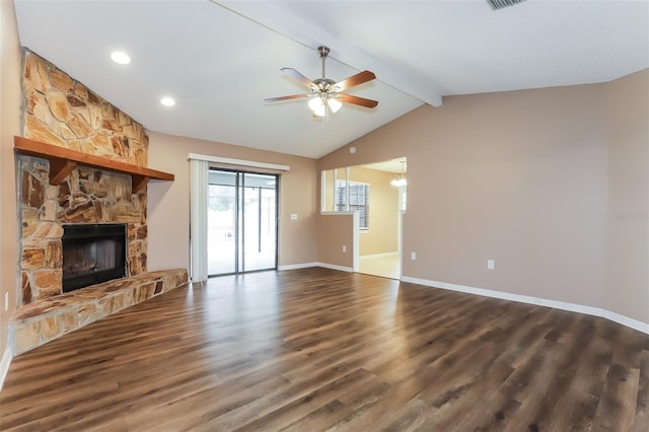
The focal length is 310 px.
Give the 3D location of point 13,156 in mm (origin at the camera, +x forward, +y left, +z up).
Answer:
(2729, 2693, 514)

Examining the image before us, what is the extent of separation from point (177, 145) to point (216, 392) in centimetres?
439

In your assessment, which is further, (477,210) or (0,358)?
(477,210)

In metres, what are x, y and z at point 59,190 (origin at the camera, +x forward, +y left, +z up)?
(3.53, 2.97, 0.29)

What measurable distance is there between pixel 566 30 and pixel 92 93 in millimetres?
5156

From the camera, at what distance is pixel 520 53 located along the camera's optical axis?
3309 mm

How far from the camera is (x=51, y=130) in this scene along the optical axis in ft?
11.1

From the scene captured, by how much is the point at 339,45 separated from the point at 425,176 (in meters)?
2.78

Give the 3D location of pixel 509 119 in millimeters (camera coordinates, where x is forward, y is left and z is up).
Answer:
(4457, -2619, 1371)

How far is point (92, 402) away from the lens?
1973 millimetres

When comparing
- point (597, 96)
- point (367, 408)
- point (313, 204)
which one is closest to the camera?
point (367, 408)

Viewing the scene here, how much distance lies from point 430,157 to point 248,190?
350 centimetres

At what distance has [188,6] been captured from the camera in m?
2.76

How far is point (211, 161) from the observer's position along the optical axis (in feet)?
18.7

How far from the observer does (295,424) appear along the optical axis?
69.7 inches

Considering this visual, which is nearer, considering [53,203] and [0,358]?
[0,358]

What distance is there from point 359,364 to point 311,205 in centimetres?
505

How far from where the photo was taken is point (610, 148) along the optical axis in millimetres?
3654

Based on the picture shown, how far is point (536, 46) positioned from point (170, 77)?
3975mm

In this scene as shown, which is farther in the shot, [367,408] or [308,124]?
[308,124]

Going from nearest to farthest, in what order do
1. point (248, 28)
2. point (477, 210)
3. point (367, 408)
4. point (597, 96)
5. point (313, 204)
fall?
point (367, 408) < point (248, 28) < point (597, 96) < point (477, 210) < point (313, 204)

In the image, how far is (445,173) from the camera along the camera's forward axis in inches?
202

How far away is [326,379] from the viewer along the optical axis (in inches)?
88.7
